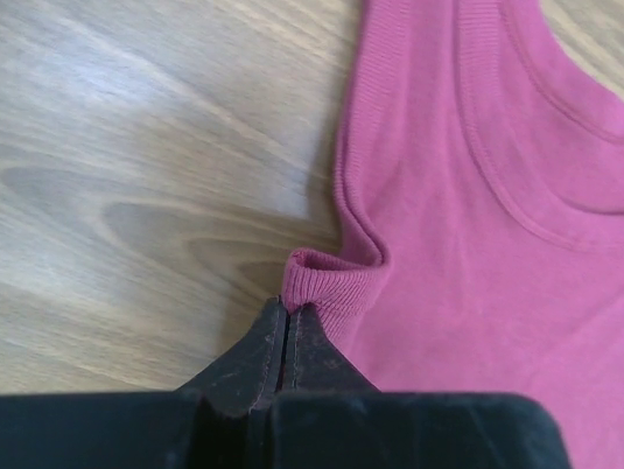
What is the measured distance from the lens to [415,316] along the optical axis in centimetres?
21.3

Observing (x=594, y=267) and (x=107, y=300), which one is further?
(x=594, y=267)

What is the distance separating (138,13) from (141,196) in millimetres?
64

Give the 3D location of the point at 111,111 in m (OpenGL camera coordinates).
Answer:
(-0.073, 0.045, -0.167)

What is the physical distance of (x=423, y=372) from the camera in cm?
22.3

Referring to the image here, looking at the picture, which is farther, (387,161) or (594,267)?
(594,267)

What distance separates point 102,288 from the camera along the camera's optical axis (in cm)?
17.9

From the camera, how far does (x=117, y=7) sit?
161 millimetres

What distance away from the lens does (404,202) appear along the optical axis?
0.198 meters

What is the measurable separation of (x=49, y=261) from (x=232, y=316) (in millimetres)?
74

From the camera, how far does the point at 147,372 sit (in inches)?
7.51

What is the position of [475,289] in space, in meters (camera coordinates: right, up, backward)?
(0.079, -0.027, -0.220)

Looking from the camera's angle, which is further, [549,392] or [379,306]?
[549,392]

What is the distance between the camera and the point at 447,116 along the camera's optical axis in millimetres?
196

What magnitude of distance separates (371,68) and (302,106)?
0.031m

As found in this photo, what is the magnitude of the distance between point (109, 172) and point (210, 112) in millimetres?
44

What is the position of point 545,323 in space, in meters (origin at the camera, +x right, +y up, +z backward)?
(0.123, -0.047, -0.237)

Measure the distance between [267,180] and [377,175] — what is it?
0.152 ft

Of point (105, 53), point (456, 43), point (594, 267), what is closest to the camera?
point (105, 53)

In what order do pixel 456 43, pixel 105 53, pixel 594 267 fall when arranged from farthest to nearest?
1. pixel 594 267
2. pixel 456 43
3. pixel 105 53

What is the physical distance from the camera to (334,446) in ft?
0.100

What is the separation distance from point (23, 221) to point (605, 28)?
0.258m

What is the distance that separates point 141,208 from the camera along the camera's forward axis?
0.579 ft
